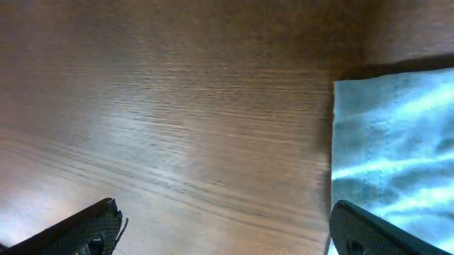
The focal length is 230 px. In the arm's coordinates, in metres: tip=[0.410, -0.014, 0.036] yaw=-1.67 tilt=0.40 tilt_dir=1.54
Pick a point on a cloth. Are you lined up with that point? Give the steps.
Cloth: at (393, 166)
Going straight down, the gripper lands at: (255, 156)
Gap right in the picture: about 0.062 m
Gap up in the picture: about 0.015 m, after correcting for the viewing angle (in raw pixels, the point is below the landing spot)
Picture right, in the arm's axes = (cos(yaw), sin(yaw)) = (cos(-1.67), sin(-1.67)) = (-0.099, -0.995)
Picture up, in the arm's axes = (-sin(yaw), cos(yaw)) = (0.995, -0.099)
Move = gap right * picture right + gap up * picture up = 0.062 * (-0.099, -0.995) + 0.015 * (0.995, -0.099) = (0.009, -0.063) m
Goal = tip + move = (0.410, -0.014) + (0.009, -0.063) = (0.419, -0.077) m
Distance to move = sqrt(0.009^2 + (-0.063)^2) = 0.064 m
Lined up (within 0.02 m)? 0.064 >= 0.02, so no
